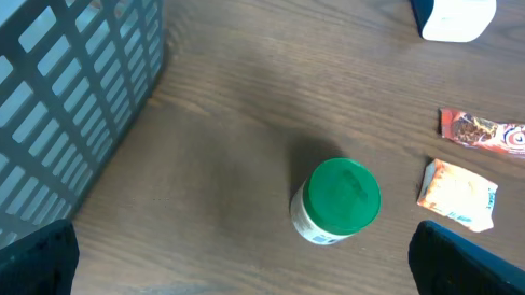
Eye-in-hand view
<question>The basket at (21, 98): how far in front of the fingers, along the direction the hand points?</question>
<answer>approximately 10.5 cm</answer>
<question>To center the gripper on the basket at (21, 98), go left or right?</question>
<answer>left</answer>
